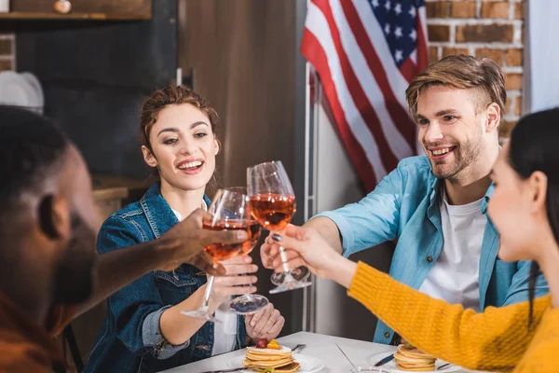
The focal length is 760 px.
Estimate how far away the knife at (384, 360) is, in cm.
178.2
